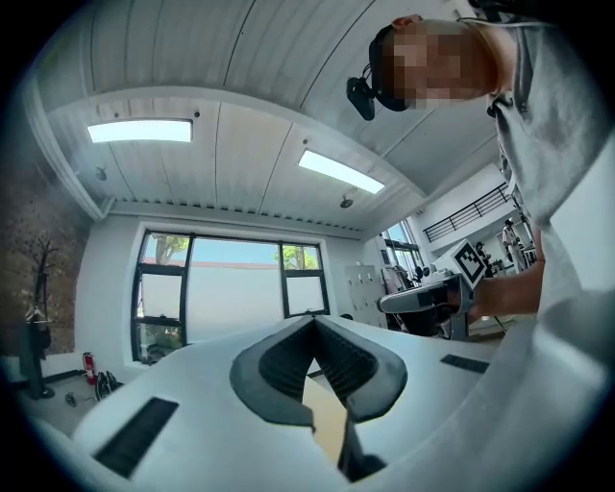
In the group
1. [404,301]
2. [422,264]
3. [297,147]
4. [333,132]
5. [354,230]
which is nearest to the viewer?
[404,301]

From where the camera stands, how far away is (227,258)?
97.13 inches

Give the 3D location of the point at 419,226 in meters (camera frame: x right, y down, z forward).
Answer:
(6.241, -1.051, 7.125)

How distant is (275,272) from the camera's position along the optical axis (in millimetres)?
2772

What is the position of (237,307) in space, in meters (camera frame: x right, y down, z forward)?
(-1.242, 1.092, 2.232)

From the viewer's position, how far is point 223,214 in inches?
89.38

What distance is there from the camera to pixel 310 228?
305.9 centimetres

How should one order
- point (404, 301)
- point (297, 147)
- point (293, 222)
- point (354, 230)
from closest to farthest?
point (404, 301), point (297, 147), point (293, 222), point (354, 230)

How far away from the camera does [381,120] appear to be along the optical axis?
1.21 meters

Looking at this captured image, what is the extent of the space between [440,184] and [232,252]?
4.13 meters

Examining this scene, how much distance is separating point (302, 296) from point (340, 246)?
4.800ft

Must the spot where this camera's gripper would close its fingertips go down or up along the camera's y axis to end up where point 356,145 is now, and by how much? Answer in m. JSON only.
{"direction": "up", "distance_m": 1.107}

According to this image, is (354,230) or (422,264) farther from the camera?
(422,264)

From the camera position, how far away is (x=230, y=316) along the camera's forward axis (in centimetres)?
211.5

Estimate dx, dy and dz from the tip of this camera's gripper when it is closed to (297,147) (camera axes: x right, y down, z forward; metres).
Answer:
(-0.153, -1.170, 1.370)

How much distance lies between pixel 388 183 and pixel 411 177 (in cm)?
45.2

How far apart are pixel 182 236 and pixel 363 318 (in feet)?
11.79

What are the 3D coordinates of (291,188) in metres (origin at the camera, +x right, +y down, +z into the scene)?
(-0.279, -0.846, 2.104)

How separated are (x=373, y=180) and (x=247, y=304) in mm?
2727

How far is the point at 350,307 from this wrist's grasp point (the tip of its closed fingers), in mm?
2556

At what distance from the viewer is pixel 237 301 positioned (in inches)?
89.55

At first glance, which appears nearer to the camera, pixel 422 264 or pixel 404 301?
pixel 404 301

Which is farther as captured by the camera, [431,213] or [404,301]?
[431,213]

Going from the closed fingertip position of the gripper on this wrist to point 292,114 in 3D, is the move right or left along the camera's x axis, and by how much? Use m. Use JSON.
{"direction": "left", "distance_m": 0.156}

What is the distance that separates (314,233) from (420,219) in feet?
24.79

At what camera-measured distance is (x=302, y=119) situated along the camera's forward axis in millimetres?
1035

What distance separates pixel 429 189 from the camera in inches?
87.76
